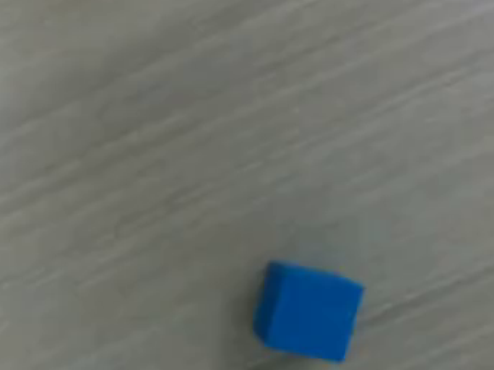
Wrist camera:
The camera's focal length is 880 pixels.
Prompt: Check whether the width of the blue cube is under 54 mm.
Response: Yes

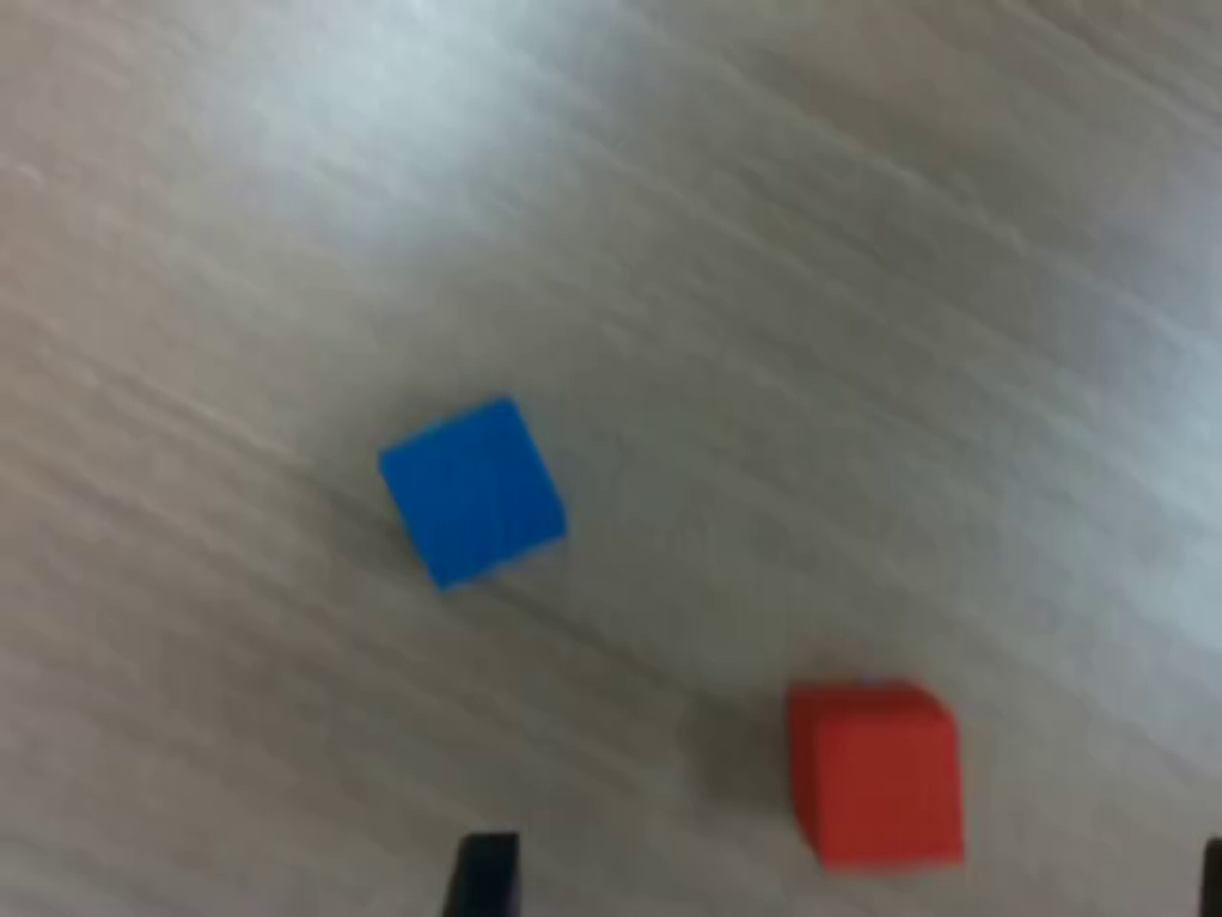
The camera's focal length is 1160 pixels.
Prompt: Check whether the width of the red cube located at [871, 746] is under 50 mm.
Response: Yes

